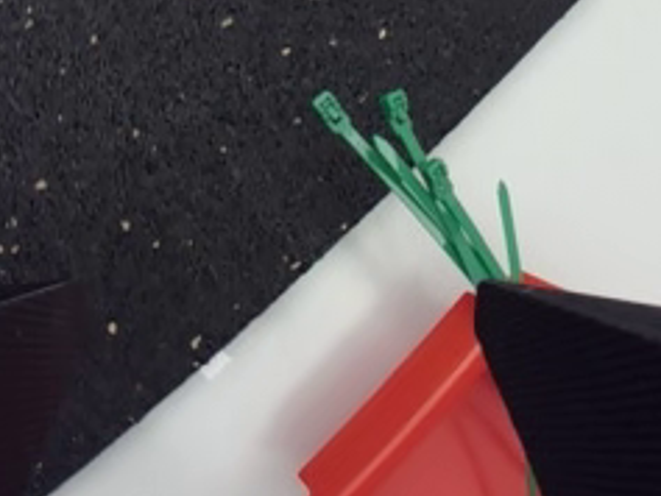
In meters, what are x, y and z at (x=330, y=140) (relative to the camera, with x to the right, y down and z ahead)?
(0.000, -0.050, 0.293)

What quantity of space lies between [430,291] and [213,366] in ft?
0.37

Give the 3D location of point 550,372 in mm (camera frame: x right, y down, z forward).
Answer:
(34, 20, 94)

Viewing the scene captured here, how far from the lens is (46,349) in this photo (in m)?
0.10

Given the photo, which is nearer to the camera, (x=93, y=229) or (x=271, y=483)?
(x=93, y=229)

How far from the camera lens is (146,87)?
10.85 inches

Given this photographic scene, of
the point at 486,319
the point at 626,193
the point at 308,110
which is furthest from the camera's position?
the point at 626,193

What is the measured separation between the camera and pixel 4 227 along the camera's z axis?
262mm

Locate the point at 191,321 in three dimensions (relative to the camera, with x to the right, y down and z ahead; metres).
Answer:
(-0.062, 0.034, 0.280)

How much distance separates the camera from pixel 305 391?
0.30 meters

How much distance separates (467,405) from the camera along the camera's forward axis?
317mm

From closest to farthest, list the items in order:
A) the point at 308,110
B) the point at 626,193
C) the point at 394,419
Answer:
1. the point at 394,419
2. the point at 308,110
3. the point at 626,193

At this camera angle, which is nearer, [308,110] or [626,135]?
[308,110]

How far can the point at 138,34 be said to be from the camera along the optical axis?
0.28 m

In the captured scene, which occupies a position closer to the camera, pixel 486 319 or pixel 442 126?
pixel 486 319

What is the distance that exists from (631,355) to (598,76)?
0.31 metres

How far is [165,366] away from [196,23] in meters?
0.16

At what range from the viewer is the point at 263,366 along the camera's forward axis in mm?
297

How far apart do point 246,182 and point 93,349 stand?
10.4 cm

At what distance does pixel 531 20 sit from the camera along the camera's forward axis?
1.036 ft

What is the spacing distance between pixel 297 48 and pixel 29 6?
5.25 inches

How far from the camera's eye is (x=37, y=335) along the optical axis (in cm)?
9.5

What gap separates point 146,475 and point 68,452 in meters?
0.04
